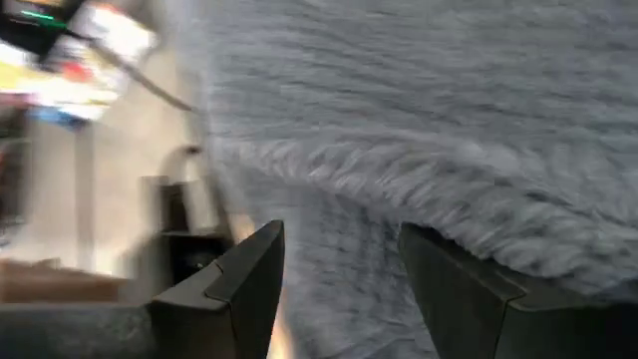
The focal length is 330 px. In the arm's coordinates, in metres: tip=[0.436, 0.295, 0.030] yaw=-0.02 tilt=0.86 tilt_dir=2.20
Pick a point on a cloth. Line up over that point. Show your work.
Cloth: pixel (429, 113)
Going straight down, the gripper lands at: (368, 239)
Gap right in the picture ≈ 0.026 m
Gap up in the picture ≈ 0.045 m
Picture right, in the arm's axes = (cos(yaw), sin(yaw)) = (cos(-0.02), sin(-0.02)) = (1.000, -0.020)
Picture up, in the arm's axes = (-sin(yaw), cos(yaw)) = (0.020, 1.000)
Move = gap right × picture right + gap up × picture up = 0.026 × (1.000, -0.020) + 0.045 × (0.020, 1.000) = (0.027, 0.044) m
Target = tip + move = (0.436, 0.295) + (0.027, 0.044) = (0.463, 0.339) m
Length of the move = √(0.027² + 0.044²) = 0.052 m
Lined up before the move (within 0.02 m)? 0.052 ≥ 0.02, so no
